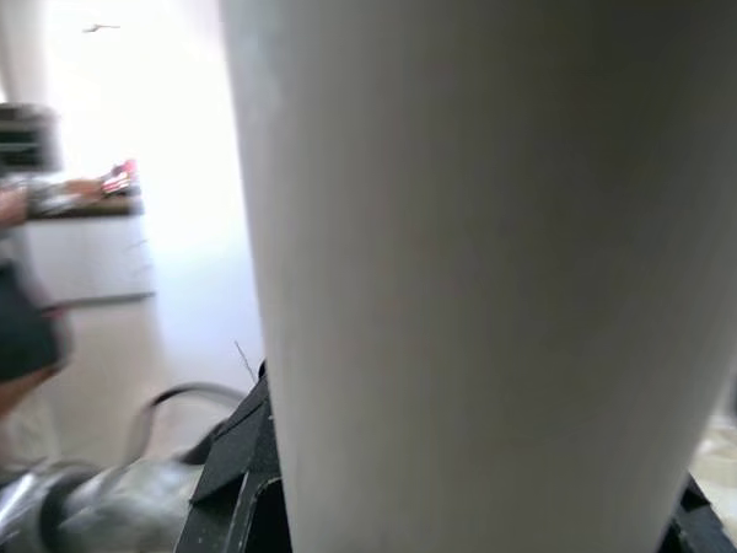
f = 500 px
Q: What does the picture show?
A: A smooth, pale grey, tapered object fills much of the view between black gripper parts, with a blurry room and part of a person at the left.
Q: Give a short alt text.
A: Close-up of a plain pale object at a black gripper, with a blurred bright room behind.
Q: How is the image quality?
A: The background is blurred and the upper left is overexposed, while the near object is in shade.
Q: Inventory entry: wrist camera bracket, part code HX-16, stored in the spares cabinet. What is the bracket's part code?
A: The bracket's part code is HX-16.
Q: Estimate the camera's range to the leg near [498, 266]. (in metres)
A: 0.043m
